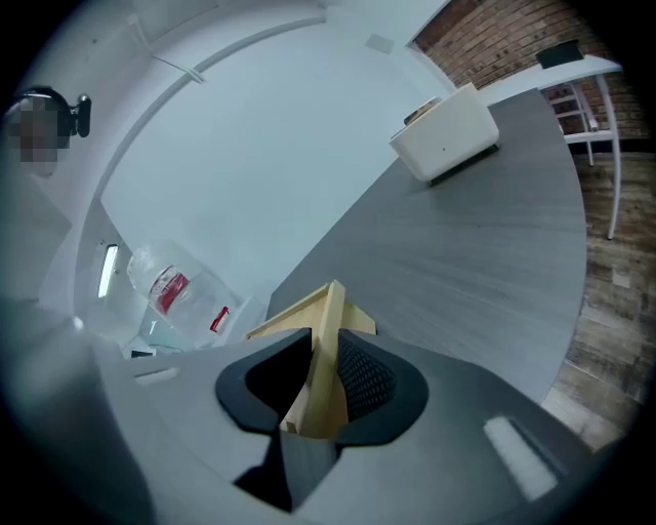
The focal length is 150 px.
distance from camera to the surface at <262, 247>: 72.0 centimetres
distance from camera to the surface at <289, 268>: 76.8 centimetres
distance from camera to the surface at <260, 134>: 61.7 centimetres
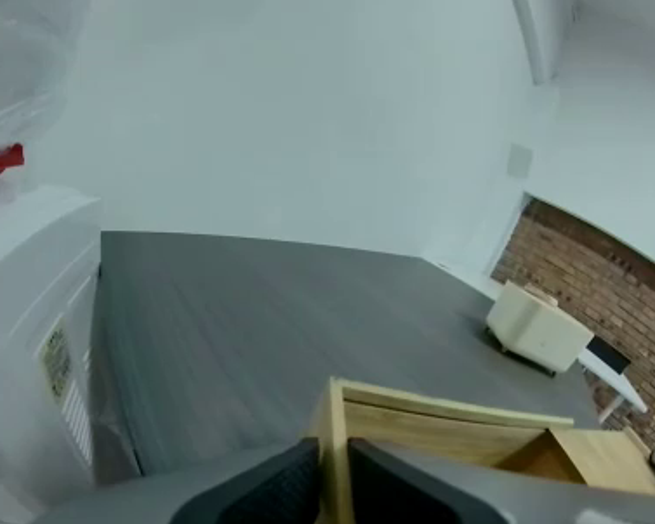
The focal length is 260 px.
distance from camera to the box near <450, 434>: 12.4 centimetres
distance from camera to the surface at <475, 242>: 167.5 centimetres
distance from camera to the surface at <440, 373>: 31.1 centimetres
